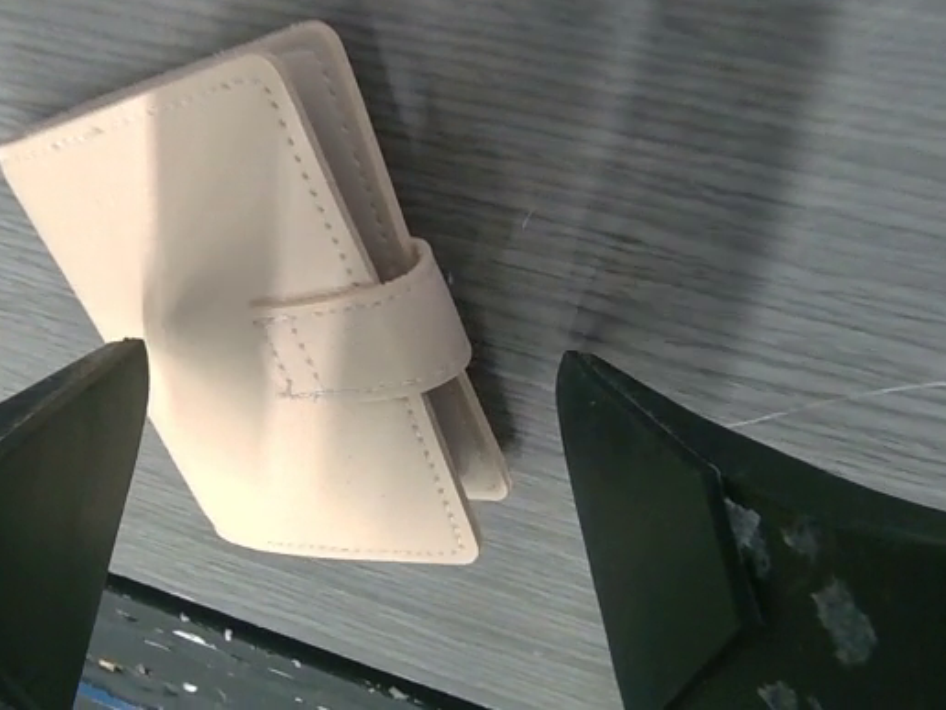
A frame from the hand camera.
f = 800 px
Counting only the direction the gripper points, the card holder at (202, 188) is ahead of the jaw tips by 14 millimeters.
The card holder at (202, 188) is positioned to the gripper's left.
